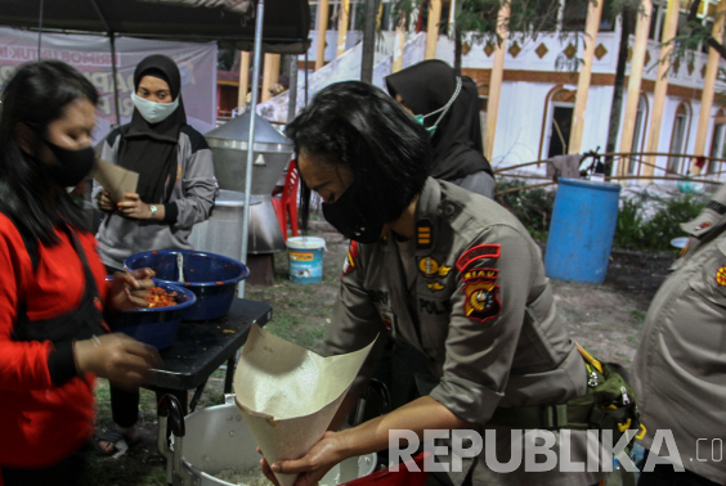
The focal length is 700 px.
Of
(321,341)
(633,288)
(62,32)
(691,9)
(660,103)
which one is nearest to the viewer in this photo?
(321,341)

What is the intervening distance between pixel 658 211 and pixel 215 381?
8512mm

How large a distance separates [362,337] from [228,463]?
0.65 meters

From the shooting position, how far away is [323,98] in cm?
158

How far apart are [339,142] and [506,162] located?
2006cm

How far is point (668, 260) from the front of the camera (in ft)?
34.1

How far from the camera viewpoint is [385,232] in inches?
66.8

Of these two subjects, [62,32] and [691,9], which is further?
[691,9]

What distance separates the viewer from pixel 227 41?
6.86 m

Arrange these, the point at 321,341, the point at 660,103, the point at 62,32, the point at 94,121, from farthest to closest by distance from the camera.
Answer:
the point at 660,103 → the point at 62,32 → the point at 321,341 → the point at 94,121

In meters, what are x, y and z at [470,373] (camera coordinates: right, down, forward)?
(0.23, 0.28, 1.52)

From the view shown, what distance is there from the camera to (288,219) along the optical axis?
29.9 feet

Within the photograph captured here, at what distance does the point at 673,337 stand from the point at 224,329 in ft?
5.29

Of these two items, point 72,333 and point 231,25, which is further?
point 231,25

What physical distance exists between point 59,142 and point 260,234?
5.43 metres

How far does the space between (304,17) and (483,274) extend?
223 inches

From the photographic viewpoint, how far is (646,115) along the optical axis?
2124 cm

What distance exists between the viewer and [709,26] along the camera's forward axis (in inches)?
481

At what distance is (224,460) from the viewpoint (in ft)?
7.11

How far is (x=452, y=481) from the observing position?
172cm

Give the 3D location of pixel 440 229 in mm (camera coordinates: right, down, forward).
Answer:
(178, -30, 1626)

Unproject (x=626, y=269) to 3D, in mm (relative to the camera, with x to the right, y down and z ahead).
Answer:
(3491, 364, 9532)

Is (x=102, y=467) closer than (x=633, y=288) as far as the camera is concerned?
Yes
